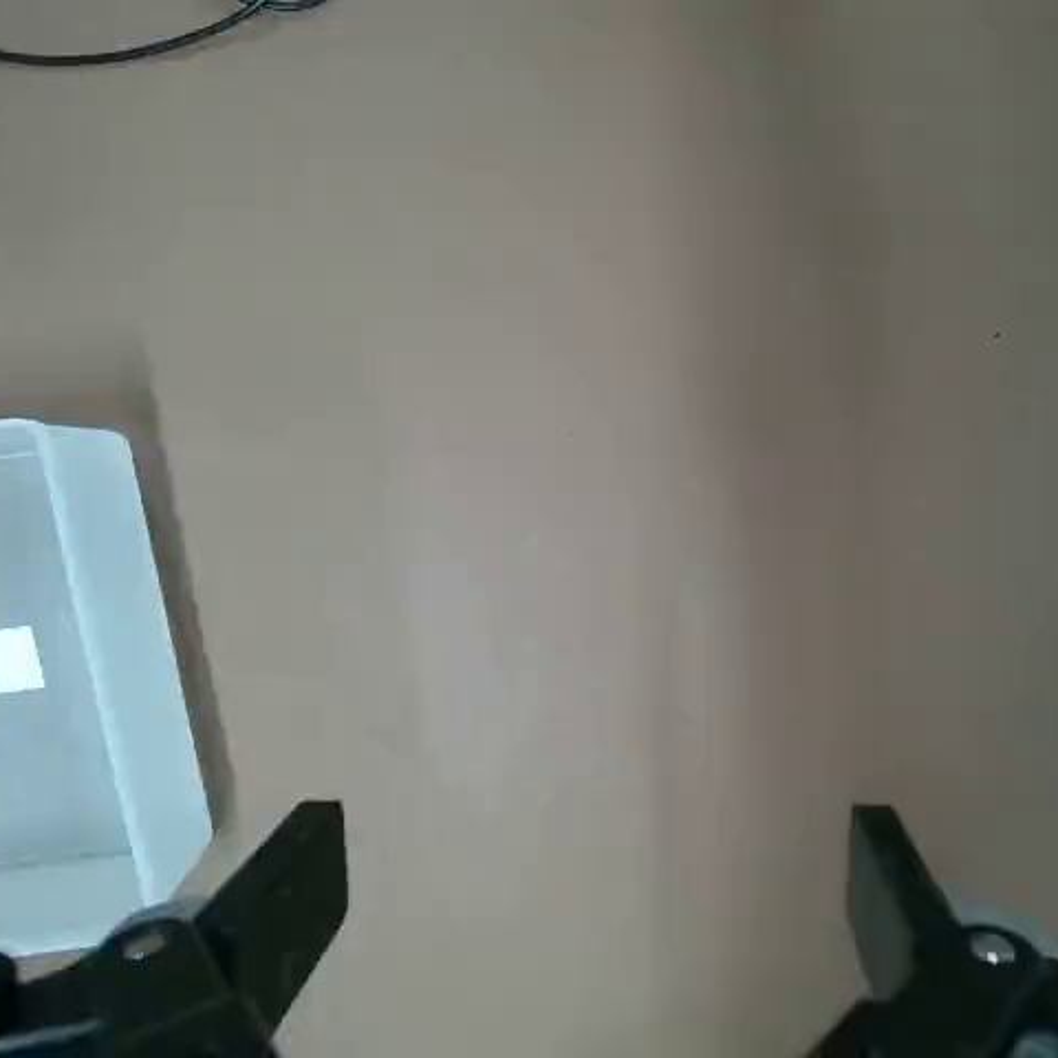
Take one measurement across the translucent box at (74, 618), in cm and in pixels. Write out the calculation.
Physical size ≈ 31.5 cm
Edges: (74, 428), (74, 946)
Size in the image = 946 − 428 = 518 px
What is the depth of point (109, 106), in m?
0.548
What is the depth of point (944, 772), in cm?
62.6
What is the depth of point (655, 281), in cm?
57.3
